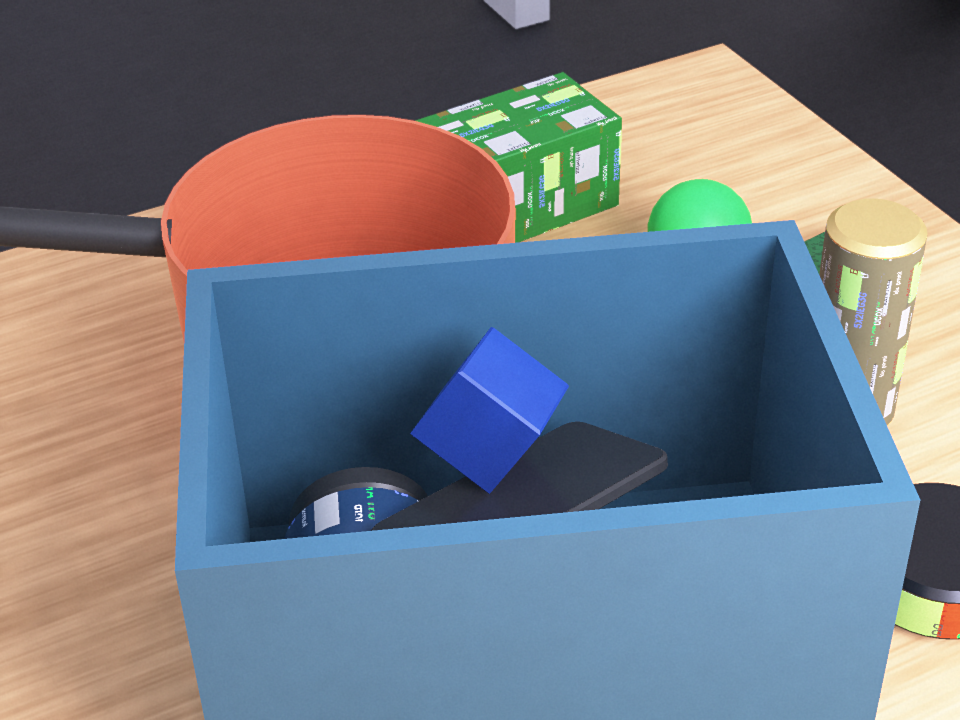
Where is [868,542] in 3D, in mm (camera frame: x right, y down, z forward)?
(160, 75, 686)

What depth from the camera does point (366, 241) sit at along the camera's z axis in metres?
1.072

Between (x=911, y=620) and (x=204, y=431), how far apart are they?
1.205ft

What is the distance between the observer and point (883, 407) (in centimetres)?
94.0

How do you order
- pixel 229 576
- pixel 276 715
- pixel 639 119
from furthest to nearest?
pixel 639 119 > pixel 276 715 > pixel 229 576

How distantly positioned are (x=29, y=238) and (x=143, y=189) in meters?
1.557

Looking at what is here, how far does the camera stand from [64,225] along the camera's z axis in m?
0.921

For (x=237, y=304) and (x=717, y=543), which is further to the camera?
(x=237, y=304)

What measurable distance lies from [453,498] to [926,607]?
0.791 feet

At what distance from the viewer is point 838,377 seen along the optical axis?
2.406 feet

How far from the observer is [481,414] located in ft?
2.546

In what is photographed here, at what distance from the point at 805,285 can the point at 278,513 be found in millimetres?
310

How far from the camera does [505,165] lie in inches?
41.83

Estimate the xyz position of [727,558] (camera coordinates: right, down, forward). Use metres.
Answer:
(0.102, 0.082, 0.683)

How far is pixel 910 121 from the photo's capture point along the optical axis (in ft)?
8.350

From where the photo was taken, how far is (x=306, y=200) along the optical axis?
1.047 metres

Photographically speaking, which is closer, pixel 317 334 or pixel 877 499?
pixel 877 499
